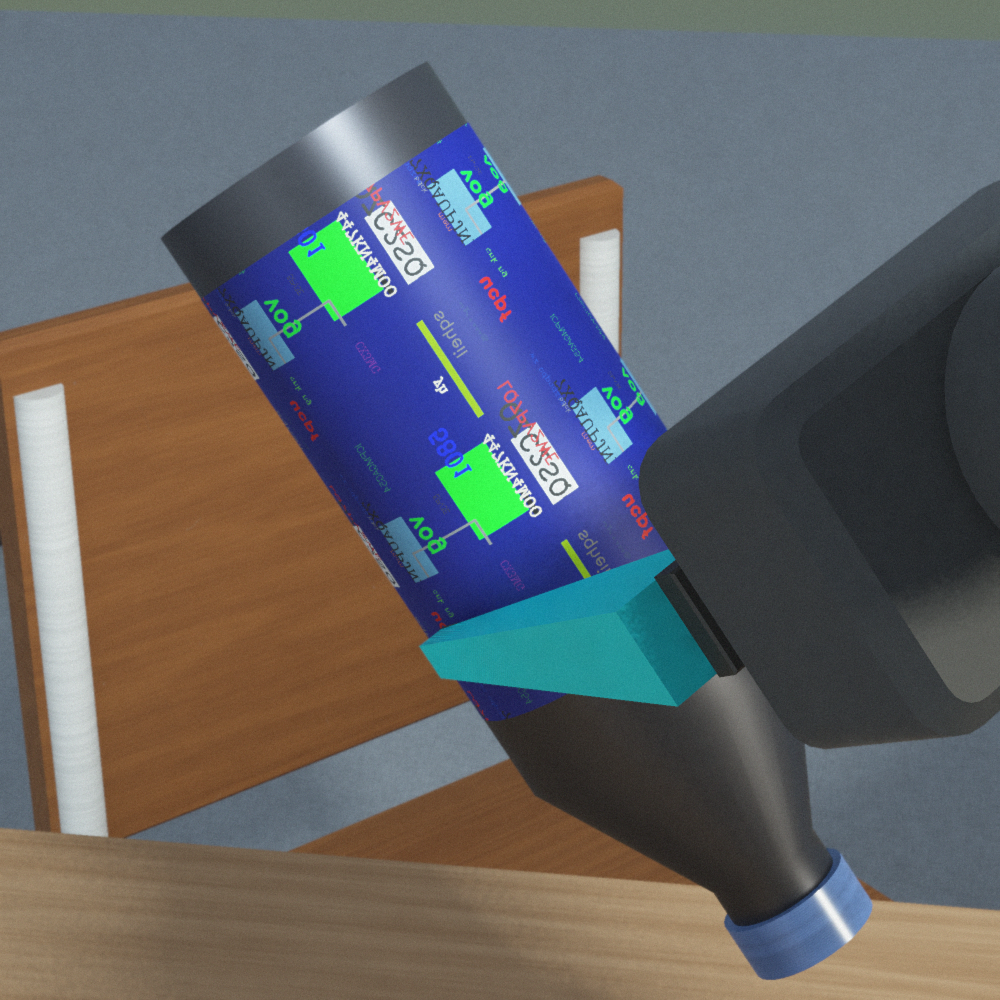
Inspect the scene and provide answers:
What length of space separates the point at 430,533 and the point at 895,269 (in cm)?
13.3

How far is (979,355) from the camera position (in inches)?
13.72

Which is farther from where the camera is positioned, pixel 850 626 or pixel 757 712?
pixel 757 712

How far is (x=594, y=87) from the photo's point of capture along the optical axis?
4.59 m

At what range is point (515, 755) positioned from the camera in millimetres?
513

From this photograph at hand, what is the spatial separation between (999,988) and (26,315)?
121.38 inches

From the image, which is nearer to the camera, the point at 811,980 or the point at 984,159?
the point at 811,980

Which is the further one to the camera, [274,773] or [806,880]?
[274,773]

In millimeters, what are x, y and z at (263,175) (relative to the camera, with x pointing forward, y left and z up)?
(475, 46, 63)

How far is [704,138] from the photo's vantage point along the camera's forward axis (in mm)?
4304

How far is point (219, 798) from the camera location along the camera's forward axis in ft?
4.76

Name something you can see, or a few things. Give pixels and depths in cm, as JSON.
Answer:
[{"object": "bottle", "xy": [502, 479], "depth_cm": 48.3}]

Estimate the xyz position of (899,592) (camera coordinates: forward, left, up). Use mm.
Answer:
(350, -58, -13)

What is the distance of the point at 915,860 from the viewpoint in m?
2.30

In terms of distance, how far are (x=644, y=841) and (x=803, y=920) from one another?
0.04 m

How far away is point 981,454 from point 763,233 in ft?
11.66

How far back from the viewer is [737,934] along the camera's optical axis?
0.53 metres

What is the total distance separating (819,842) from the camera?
52.7cm
